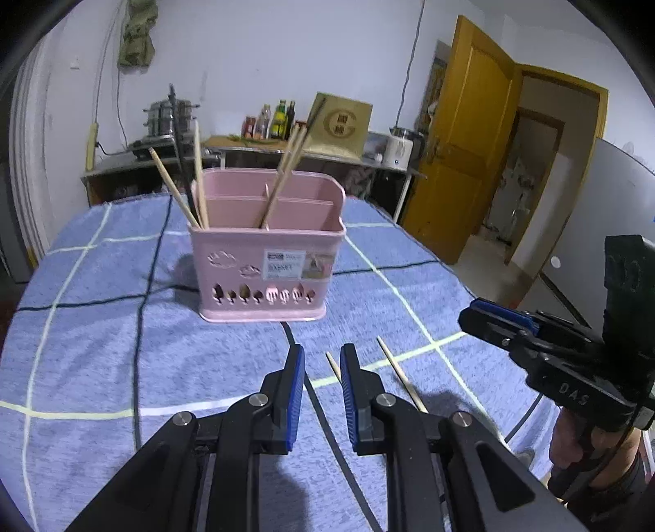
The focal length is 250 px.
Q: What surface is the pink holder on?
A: A table covered with a blue cloth
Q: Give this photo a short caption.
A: Robot gripper facing a pink utensil holder
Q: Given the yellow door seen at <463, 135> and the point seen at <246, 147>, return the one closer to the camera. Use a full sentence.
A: Of the point seen at <246, 147> and the yellow door seen at <463, 135>, the one nearer the lens is the point seen at <246, 147>.
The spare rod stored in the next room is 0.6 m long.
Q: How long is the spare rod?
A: The spare rod is 0.6 m long.
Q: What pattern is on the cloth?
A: The cloth has a checked pattern of dark and pale lines.
